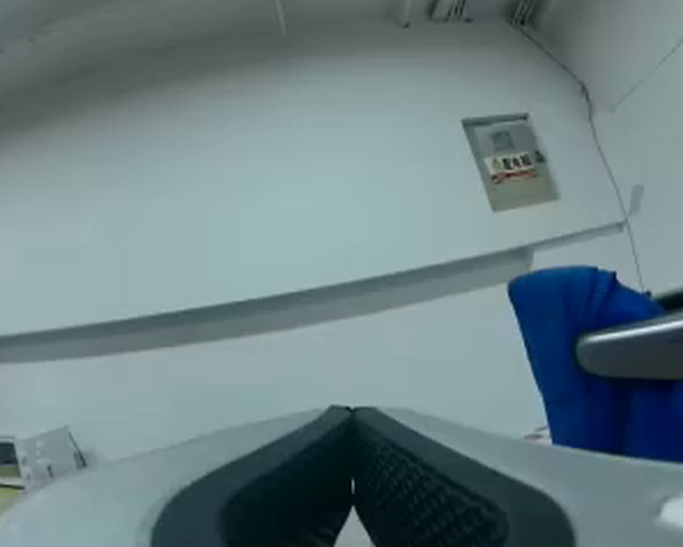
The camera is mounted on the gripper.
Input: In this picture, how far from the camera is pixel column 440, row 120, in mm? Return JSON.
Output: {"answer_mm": 1628}
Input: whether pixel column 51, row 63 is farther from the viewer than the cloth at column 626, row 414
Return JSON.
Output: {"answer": true}
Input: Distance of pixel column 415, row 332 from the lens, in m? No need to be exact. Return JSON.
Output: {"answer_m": 1.62}
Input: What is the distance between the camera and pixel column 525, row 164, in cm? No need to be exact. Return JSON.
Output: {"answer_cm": 162}
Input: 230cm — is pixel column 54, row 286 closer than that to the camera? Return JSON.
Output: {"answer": true}
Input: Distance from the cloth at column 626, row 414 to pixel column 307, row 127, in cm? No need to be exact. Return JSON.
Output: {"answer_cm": 167}
